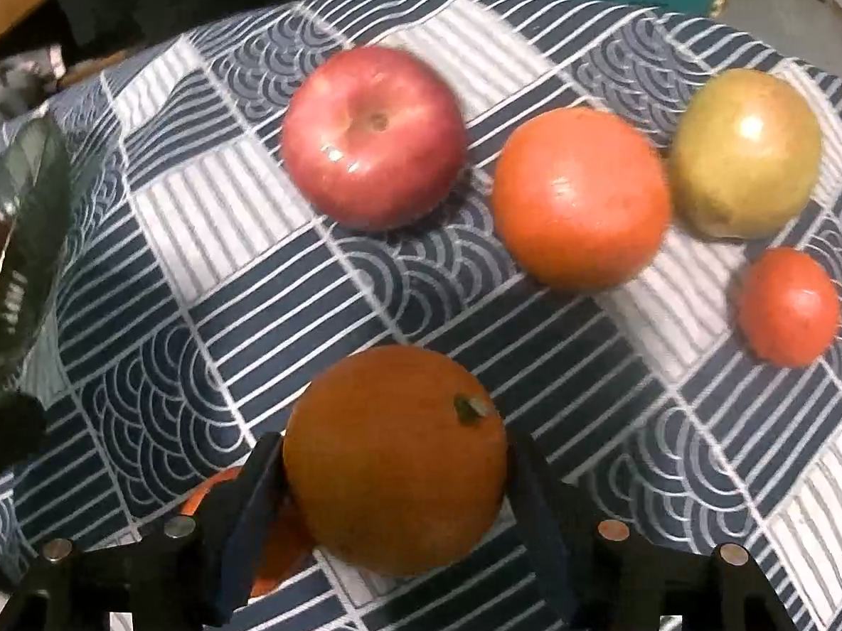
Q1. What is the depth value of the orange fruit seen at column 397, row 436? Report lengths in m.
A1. Maybe 0.096 meters.

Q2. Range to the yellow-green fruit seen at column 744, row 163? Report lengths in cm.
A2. Roughly 11.1 centimeters.

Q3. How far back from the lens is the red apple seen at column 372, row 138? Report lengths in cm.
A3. Around 13.5 centimeters.

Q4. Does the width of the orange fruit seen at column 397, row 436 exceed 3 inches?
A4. nope

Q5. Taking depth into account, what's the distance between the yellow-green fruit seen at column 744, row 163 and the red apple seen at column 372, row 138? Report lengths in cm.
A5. It comes to 13.4 centimeters.

